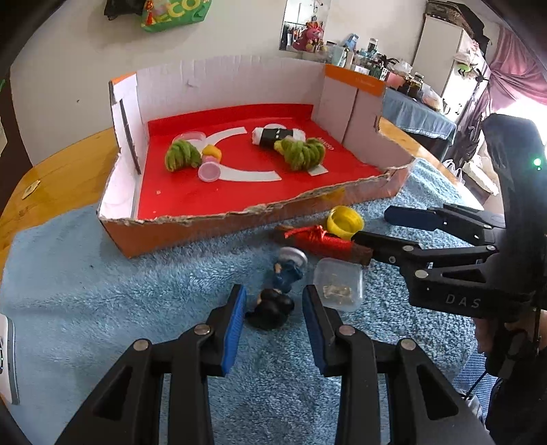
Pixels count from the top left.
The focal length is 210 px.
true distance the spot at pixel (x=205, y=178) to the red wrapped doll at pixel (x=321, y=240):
11.8 centimetres.
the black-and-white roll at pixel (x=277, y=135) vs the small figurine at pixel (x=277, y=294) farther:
The black-and-white roll.
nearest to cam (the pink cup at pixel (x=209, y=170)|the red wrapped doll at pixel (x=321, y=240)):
The red wrapped doll.
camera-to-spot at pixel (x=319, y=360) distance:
7.0 centimetres.
